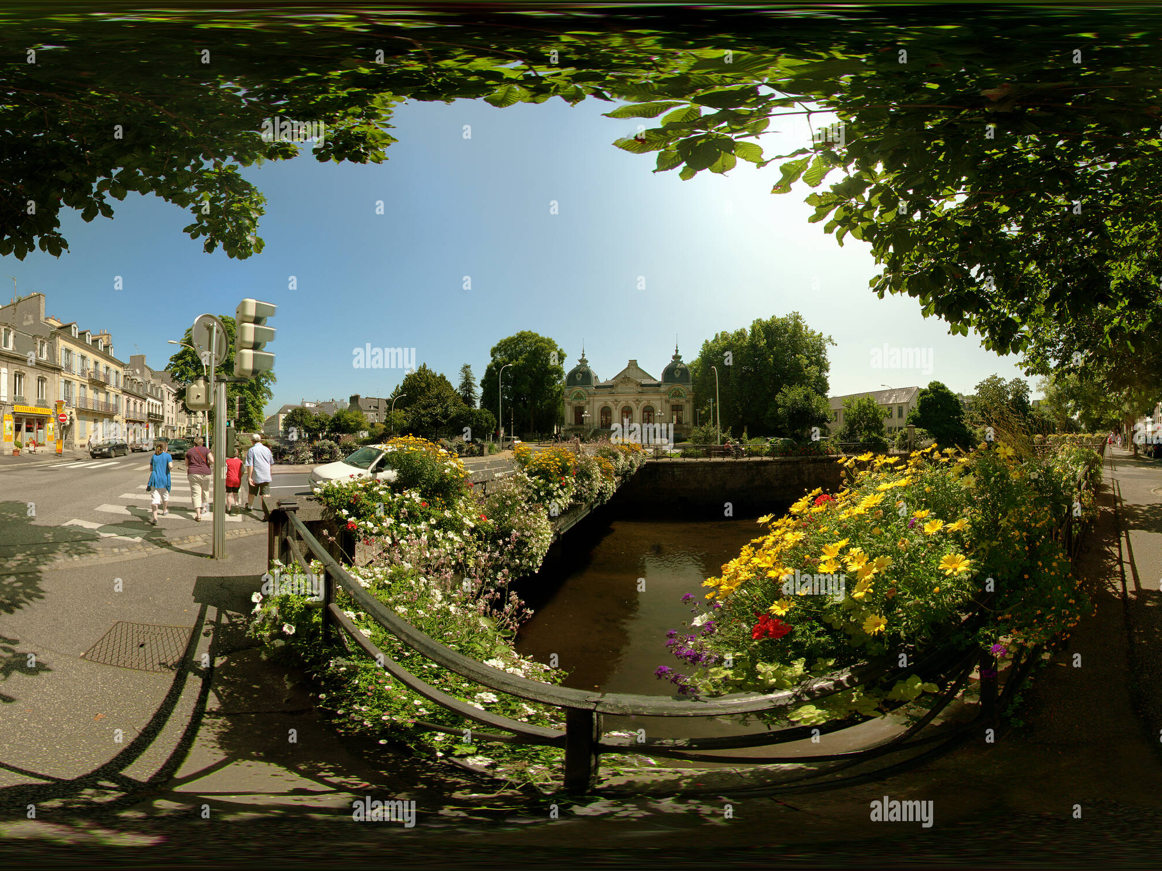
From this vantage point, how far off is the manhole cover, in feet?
15.2
